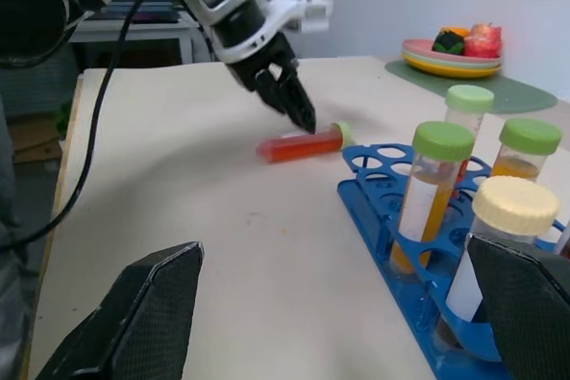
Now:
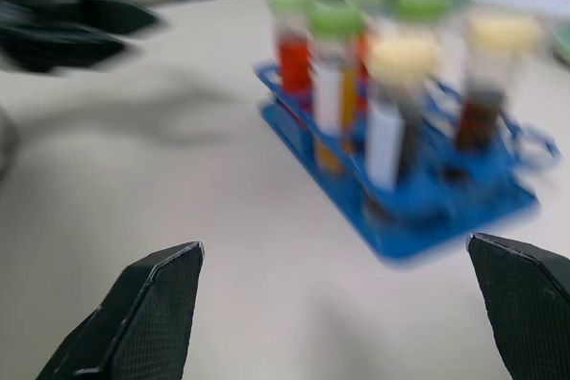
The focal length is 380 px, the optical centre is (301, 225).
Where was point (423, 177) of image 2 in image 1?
hidden
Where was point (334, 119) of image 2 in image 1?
[417, 226]
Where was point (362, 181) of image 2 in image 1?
[436, 297]
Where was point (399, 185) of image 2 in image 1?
[478, 315]
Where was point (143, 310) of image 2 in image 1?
on the gripper
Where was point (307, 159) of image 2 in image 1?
[377, 251]
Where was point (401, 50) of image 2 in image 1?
[512, 193]
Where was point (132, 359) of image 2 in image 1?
on the gripper
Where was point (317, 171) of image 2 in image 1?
[387, 267]
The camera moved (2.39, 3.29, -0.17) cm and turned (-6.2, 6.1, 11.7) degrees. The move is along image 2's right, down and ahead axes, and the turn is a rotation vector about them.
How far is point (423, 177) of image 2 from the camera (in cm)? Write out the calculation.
Same point in image 1: hidden, so can't triangulate
Depth ~ 23.1 cm
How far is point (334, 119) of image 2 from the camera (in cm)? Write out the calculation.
Same point in image 1: (417, 226)
Lens distortion: small
Corrected for the turn = (417, 226) rotated by (6.2, -6.1, -11.7) degrees = (369, 166)
Disparity in y = 166 - 119 = 47 px
Pixels from centre = 166 - 225 = -59 px
Depth = (focal length * move down - pixels from centre * move ahead) / disparity = (380 * 3.29 - (-59) * (-0.17)) / 47 = (1250.2 - 10.03) / 47 = 1240.17 / 47 = 26.4 cm
